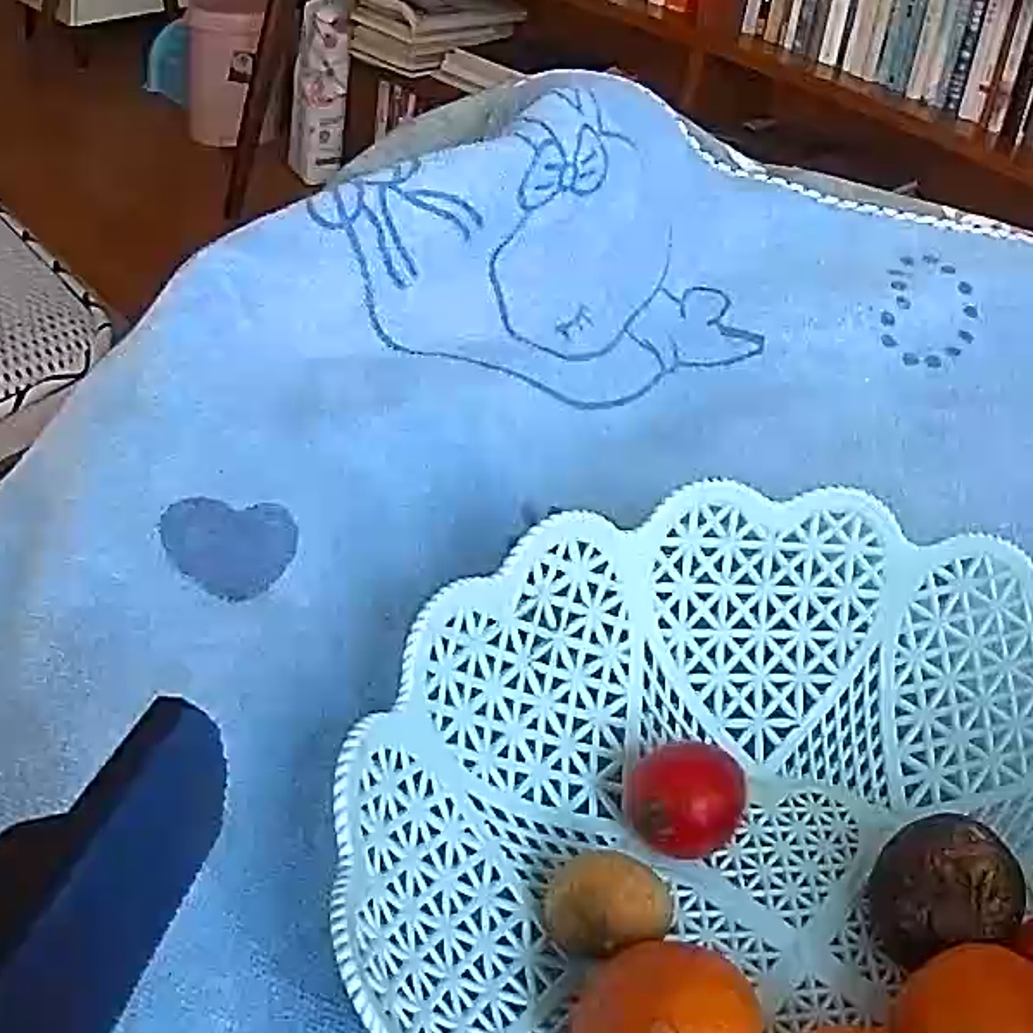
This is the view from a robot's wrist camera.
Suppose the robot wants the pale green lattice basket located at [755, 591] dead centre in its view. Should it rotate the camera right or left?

right

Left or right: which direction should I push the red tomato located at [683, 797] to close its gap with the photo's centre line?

left

